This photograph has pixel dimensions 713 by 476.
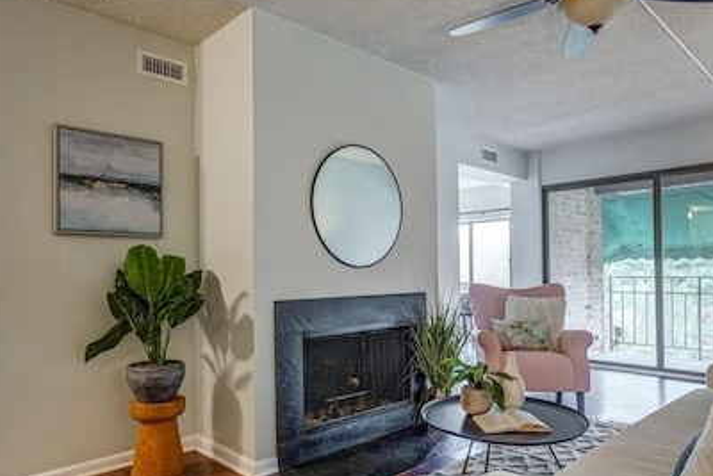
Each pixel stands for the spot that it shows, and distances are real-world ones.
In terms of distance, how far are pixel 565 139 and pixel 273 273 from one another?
13.8 feet

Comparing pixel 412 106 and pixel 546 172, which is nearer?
pixel 412 106

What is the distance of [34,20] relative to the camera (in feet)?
8.71

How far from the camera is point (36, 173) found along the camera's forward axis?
2.58 m

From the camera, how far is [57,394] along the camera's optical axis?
2532 mm

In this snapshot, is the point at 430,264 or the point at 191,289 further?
the point at 430,264

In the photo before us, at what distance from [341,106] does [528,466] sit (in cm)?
235

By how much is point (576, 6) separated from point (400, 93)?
163 centimetres

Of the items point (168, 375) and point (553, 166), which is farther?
point (553, 166)

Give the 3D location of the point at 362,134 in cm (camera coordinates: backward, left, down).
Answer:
(-332, -4, -66)

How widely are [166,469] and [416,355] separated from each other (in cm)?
175

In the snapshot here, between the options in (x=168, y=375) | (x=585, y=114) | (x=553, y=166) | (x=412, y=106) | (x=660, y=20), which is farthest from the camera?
(x=553, y=166)

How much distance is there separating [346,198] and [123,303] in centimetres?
142

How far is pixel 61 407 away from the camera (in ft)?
8.32

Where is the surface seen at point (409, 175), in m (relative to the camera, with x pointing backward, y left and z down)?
(-3.61, -0.38, -0.43)

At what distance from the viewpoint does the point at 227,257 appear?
2854 millimetres

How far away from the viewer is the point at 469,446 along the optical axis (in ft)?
8.85

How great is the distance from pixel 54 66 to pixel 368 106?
1.79 meters

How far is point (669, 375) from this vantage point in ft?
15.9

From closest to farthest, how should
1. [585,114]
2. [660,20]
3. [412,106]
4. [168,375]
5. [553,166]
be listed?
[168,375], [660,20], [412,106], [585,114], [553,166]

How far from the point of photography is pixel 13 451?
2359 millimetres

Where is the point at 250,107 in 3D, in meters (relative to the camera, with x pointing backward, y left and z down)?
(-2.76, 0.57, -0.69)

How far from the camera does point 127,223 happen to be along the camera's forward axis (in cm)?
282
